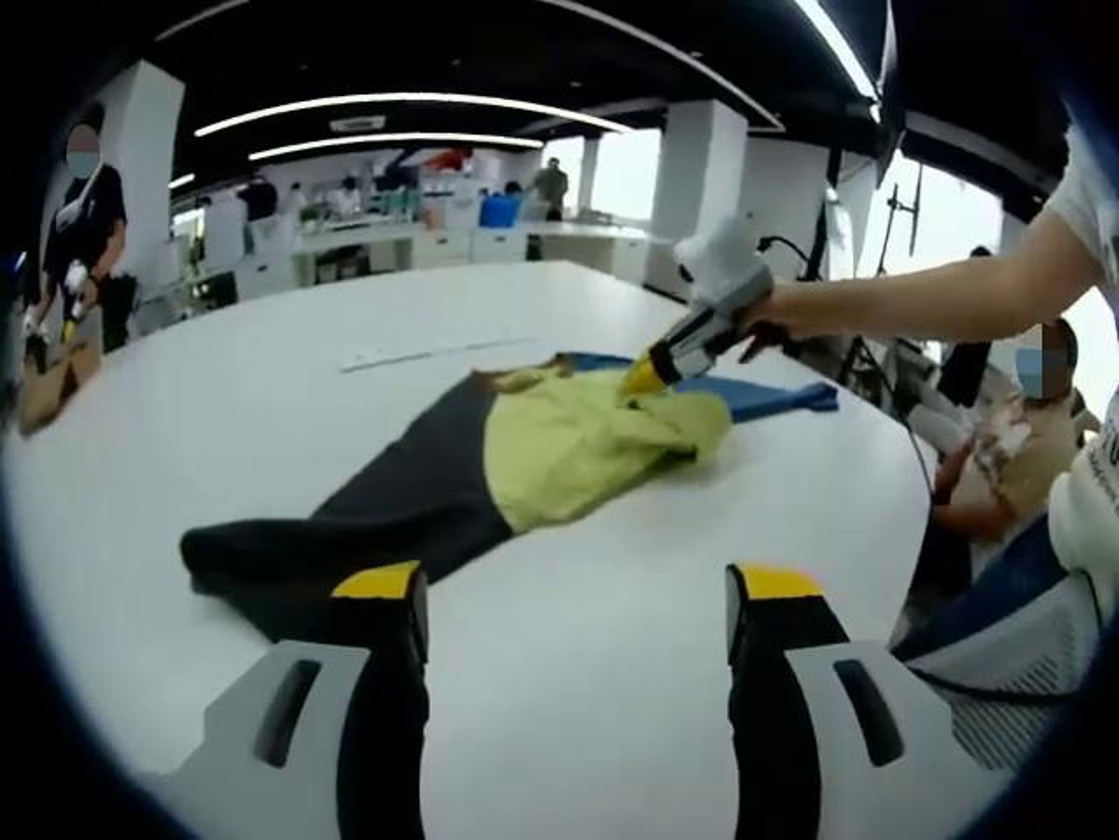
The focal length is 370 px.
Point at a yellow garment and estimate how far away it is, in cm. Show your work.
Location: (569, 447)
Opposite edges: (485, 459), (721, 400)
Apparent span = sqrt((721 - 485)**2 + (459 - 400)**2) = 243 px
True span ~ 21.6 cm
Distance = focal length * true span / apparent span = 370 * 21.6 / 243 = 32.9 cm
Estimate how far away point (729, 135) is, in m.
3.038
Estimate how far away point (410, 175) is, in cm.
446.6
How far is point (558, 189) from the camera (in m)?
3.514
